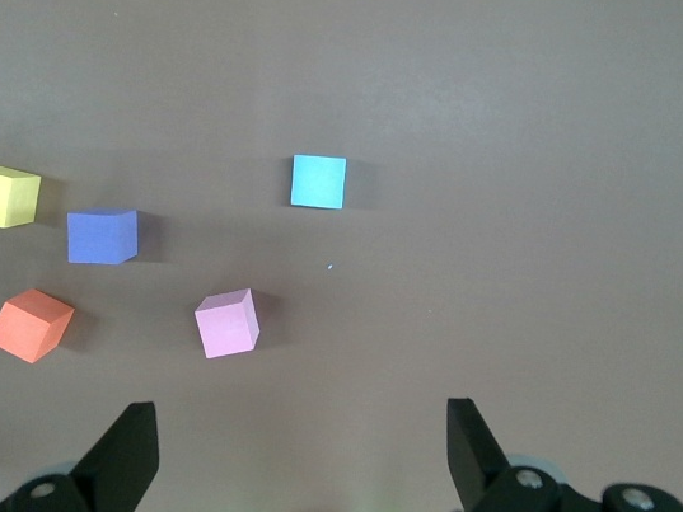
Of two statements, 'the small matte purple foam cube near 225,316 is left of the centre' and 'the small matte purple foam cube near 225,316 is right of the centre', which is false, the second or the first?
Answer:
The second
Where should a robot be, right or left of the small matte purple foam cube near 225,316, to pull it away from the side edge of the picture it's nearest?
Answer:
Right
